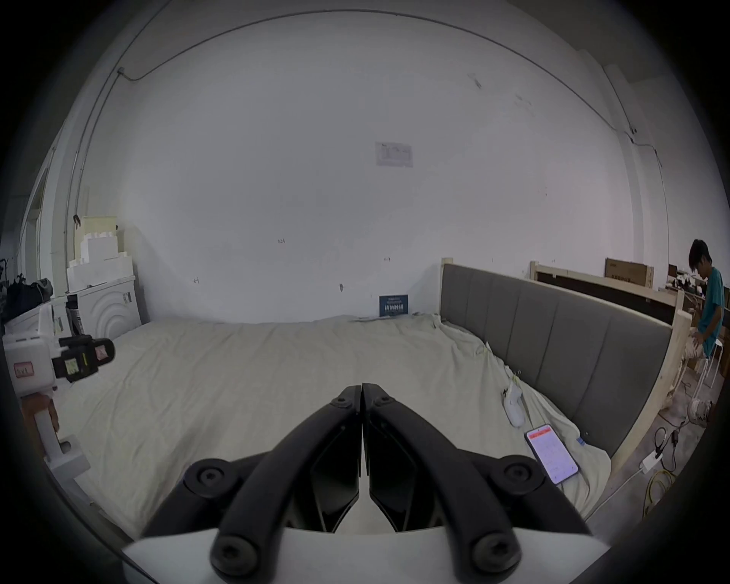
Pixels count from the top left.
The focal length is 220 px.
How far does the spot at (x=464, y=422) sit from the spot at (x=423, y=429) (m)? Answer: About 0.495 m.
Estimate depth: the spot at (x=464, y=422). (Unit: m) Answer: Roughly 0.423 m from the viewpoint.
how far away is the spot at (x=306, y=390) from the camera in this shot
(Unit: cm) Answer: Its depth is about 57.6 cm.
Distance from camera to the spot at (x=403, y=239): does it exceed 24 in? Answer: yes
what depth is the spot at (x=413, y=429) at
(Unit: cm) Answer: It's about 6.4 cm away.
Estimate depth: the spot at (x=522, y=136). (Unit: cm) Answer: The camera is 112.6 cm from the spot at (x=522, y=136).
